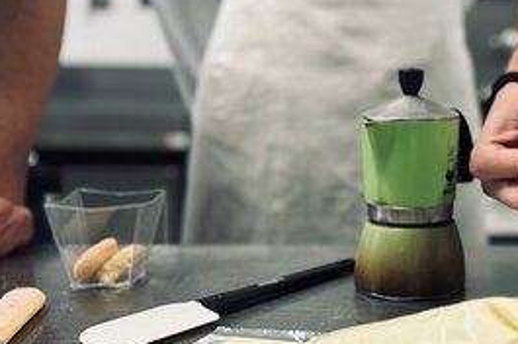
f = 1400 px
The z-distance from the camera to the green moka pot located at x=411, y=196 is 101.2 centimeters.
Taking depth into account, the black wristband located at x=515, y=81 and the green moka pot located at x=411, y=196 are 17.3 centimeters apart.
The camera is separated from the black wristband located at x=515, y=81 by 113.9 centimeters.
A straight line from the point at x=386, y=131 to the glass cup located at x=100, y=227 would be 25.1 centimeters long.
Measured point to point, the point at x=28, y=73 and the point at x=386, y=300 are 45.7 centimeters apart.
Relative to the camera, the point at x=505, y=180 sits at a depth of 105.8 centimeters.
